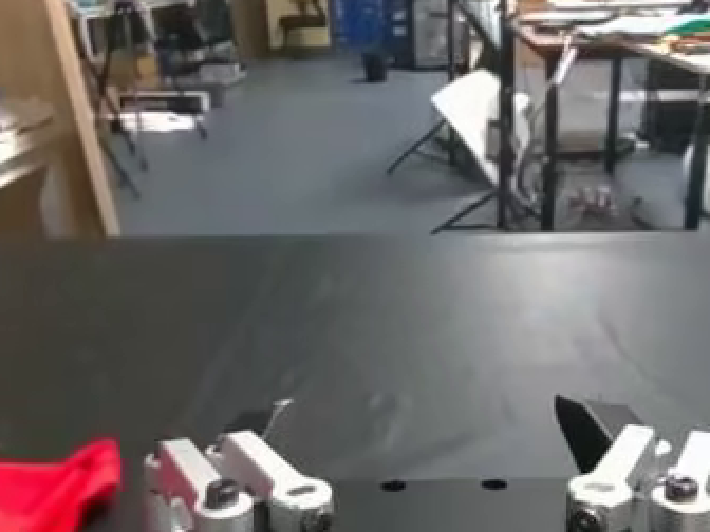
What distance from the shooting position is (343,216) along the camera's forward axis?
300.1 centimetres

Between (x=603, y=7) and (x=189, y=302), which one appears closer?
(x=189, y=302)

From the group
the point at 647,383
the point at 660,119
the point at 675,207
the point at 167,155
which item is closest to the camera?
the point at 647,383

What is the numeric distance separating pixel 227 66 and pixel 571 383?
244.48 inches

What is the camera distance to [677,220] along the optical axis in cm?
267.5

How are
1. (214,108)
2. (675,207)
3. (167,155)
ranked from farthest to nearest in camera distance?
(214,108), (167,155), (675,207)

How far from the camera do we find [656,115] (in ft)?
11.818

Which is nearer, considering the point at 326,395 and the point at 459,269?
the point at 326,395

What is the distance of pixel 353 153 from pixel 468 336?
11.368ft

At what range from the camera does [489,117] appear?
3.326m

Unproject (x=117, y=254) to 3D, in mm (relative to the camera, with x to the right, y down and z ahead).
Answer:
(-217, -11, 651)

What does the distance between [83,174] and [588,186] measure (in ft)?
8.006

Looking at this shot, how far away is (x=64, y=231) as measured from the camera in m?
1.331

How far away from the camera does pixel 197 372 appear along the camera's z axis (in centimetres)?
46.4

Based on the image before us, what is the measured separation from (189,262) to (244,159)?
340.0cm

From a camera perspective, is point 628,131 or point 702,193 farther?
point 628,131

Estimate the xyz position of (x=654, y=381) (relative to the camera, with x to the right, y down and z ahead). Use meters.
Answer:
(0.182, 0.070, 0.414)

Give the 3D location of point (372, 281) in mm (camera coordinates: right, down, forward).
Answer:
(15, 13, 563)

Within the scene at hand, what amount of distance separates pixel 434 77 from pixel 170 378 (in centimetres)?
560.3

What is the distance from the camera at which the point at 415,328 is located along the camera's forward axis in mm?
493

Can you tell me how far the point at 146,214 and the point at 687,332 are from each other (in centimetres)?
299.3

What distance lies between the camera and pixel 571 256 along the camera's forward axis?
0.576 m

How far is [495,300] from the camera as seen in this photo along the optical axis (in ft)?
1.702
